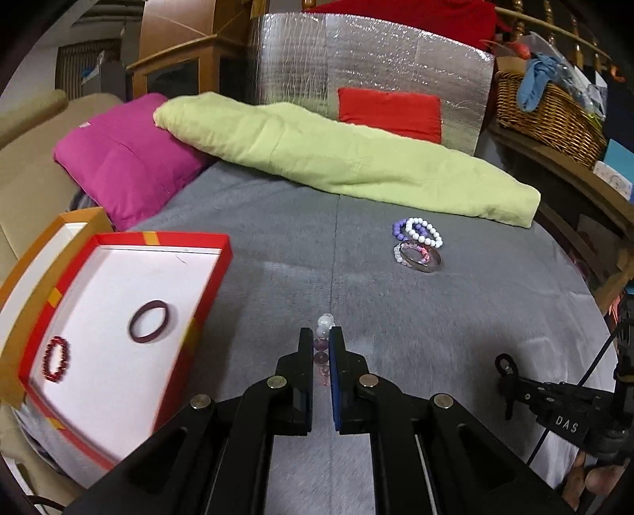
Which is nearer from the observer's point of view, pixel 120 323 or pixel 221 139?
pixel 120 323

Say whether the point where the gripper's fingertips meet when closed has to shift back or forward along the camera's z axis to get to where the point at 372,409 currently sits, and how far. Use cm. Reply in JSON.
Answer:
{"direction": "back", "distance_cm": 6.0}

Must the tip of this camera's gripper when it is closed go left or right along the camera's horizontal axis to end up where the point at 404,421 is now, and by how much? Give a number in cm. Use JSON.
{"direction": "right", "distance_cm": 2.6}

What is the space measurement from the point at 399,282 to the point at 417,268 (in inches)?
1.47

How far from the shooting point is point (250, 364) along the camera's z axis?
0.617ft

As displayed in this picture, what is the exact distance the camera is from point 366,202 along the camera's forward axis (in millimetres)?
424

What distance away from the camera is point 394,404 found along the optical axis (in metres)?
0.067

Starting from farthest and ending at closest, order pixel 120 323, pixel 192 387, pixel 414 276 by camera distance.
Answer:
pixel 414 276, pixel 120 323, pixel 192 387

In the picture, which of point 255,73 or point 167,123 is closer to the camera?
point 167,123

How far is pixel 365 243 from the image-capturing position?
32.5cm

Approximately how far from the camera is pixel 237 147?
15.31 inches

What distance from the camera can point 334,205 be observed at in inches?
15.88

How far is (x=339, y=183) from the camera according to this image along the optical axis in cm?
42.7

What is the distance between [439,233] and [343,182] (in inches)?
7.65

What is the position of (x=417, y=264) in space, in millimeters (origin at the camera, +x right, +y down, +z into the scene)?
(127, -9, 287)

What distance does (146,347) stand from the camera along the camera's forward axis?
18.1cm

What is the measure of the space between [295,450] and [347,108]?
997 mm

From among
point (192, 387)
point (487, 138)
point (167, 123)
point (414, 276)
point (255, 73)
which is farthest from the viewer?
point (487, 138)

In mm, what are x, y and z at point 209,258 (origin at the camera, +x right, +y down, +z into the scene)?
(-128, -16, 272)

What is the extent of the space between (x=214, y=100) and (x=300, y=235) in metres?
0.367

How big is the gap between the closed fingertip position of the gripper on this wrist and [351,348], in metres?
0.088

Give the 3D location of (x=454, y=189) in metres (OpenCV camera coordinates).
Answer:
(0.285, -0.171, 0.423)

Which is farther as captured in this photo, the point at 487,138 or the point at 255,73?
the point at 487,138

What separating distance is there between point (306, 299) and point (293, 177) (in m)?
0.275

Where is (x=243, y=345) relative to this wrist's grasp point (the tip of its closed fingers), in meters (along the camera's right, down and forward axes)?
(-0.064, 0.030, 0.070)

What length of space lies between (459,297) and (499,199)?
32.5cm

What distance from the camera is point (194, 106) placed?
13.65 inches
